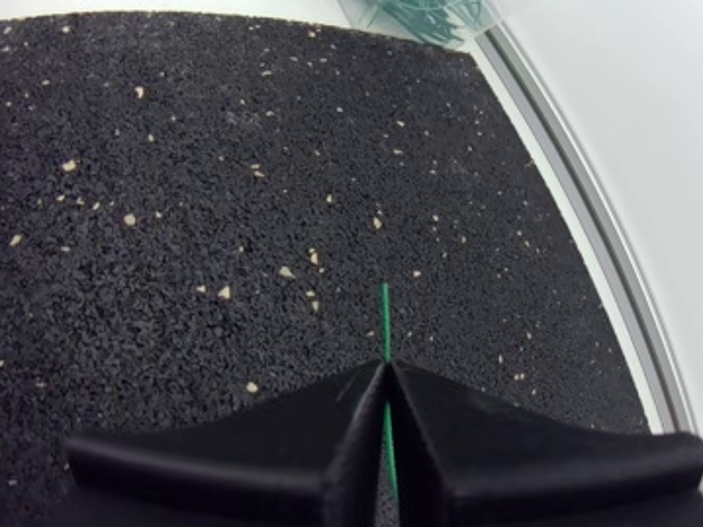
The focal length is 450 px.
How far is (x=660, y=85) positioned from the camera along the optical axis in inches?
15.47

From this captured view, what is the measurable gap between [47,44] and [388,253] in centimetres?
21.3

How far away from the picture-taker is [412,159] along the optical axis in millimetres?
288

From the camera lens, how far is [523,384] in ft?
0.890

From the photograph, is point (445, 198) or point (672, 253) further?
point (672, 253)

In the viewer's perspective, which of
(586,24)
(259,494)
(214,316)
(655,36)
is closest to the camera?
(259,494)

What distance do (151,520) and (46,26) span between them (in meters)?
0.230

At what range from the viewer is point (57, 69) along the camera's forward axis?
159 mm

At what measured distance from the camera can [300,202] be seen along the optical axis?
219 millimetres

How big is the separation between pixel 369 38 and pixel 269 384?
0.890ft

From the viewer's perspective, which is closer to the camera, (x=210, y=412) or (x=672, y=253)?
(x=210, y=412)

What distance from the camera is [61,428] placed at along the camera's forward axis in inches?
4.74

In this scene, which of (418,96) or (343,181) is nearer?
(343,181)

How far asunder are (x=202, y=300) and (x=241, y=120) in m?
0.098

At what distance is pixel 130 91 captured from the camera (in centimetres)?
18.0

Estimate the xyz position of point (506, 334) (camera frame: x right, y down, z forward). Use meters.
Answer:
(0.101, 0.047, 0.279)

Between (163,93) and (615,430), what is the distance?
16.72 inches

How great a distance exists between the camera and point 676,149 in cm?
40.3

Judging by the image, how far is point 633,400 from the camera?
1.219ft

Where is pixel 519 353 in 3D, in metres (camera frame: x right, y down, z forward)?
(0.112, 0.062, 0.281)

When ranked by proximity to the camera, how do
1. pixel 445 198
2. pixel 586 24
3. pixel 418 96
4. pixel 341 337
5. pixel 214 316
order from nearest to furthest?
pixel 214 316 < pixel 341 337 < pixel 445 198 < pixel 418 96 < pixel 586 24

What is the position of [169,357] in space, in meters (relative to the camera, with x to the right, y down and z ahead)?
(-0.068, 0.035, 0.154)

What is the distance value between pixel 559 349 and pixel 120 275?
302 millimetres
